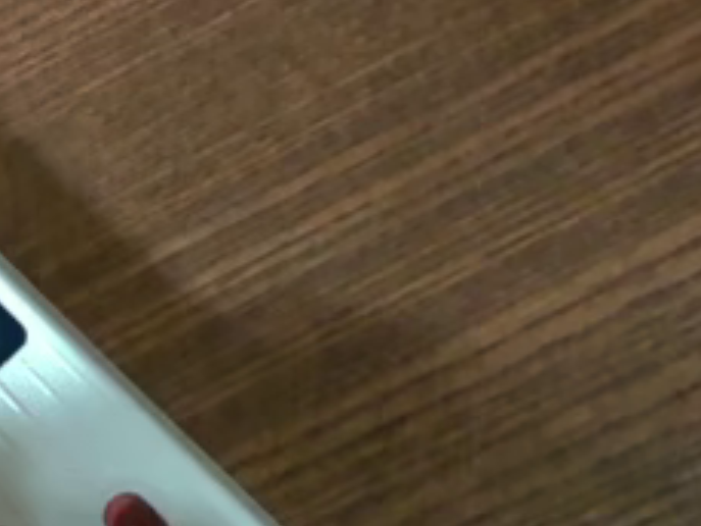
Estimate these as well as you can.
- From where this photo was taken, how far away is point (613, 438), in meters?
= 0.127
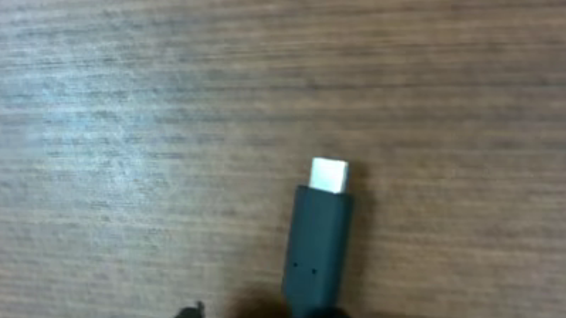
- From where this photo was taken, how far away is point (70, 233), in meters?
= 0.109
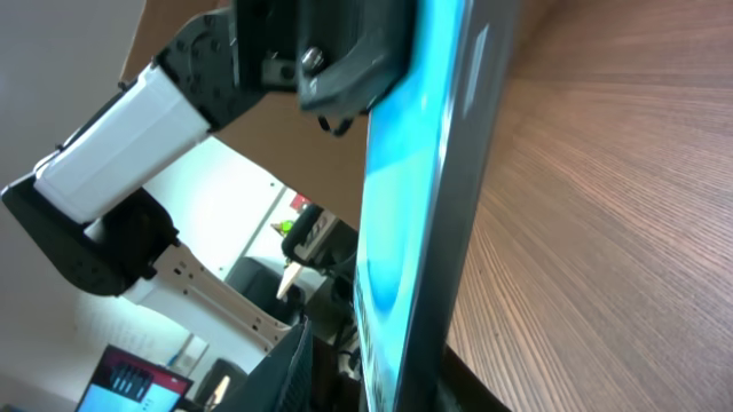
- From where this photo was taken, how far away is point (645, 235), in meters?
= 0.317
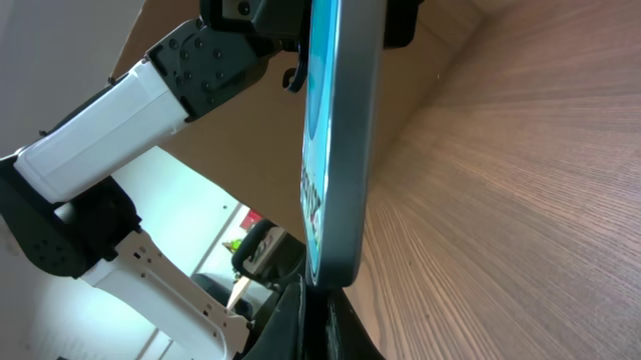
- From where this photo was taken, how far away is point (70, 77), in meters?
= 1.913
